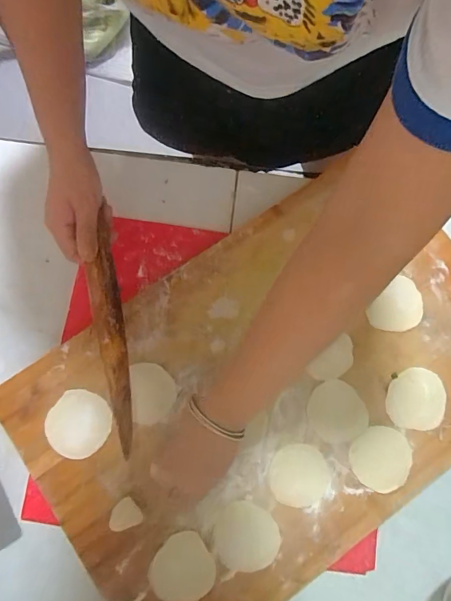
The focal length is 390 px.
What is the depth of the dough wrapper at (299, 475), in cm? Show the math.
Opposite edges: (299, 443), (299, 508)
Real span ~ 7.3 cm
Apparent span = 508 - 443 = 65 px
Depth = focal length * real span / apparent span = 390 * 7.3 / 65 = 43.8 cm
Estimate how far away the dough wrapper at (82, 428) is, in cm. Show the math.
Opposite edges: (78, 389), (78, 459)
Real span ~ 8.0 cm
Apparent span = 459 - 389 = 70 px
Depth = focal length * real span / apparent span = 390 * 8.0 / 70 = 44.6 cm
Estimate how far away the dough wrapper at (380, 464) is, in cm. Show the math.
Opposite edges: (380, 425), (380, 494)
Real span ~ 7.7 cm
Apparent span = 494 - 425 = 69 px
Depth = focal length * real span / apparent span = 390 * 7.7 / 69 = 43.5 cm
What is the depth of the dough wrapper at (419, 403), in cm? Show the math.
Opposite edges: (416, 367), (416, 431)
Real span ~ 7.4 cm
Apparent span = 431 - 367 = 64 px
Depth = focal length * real span / apparent span = 390 * 7.4 / 64 = 45.1 cm
